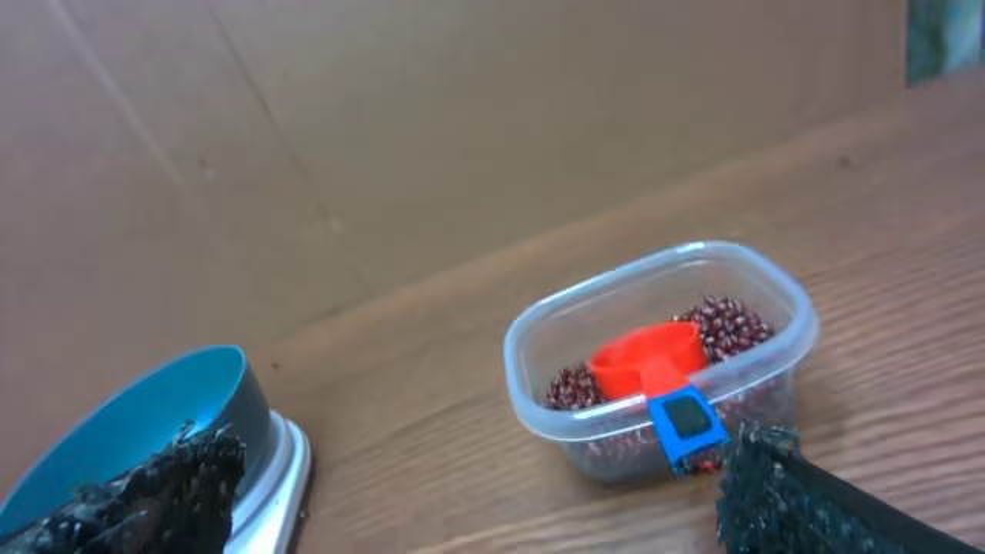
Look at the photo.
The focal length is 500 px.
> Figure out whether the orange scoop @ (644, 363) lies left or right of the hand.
right
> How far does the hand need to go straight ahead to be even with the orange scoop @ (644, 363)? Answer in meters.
0.137
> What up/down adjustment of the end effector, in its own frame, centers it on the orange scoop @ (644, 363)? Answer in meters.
down 0.073
